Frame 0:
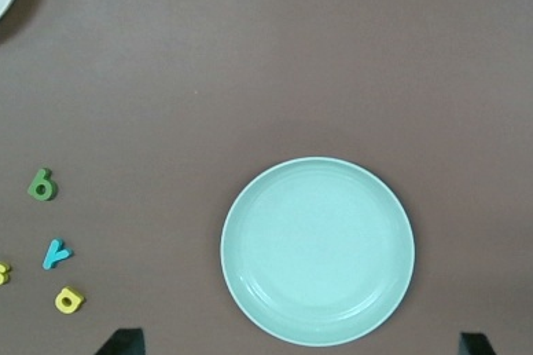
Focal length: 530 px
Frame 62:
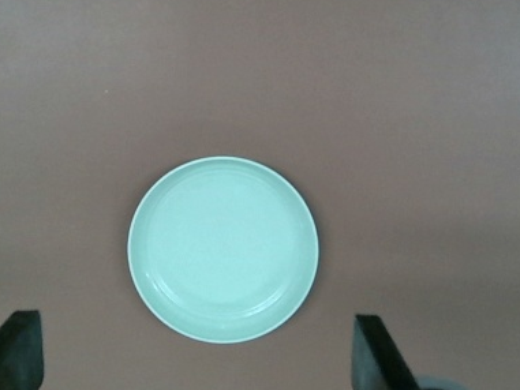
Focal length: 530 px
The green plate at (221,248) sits 22.3 inches from the camera.
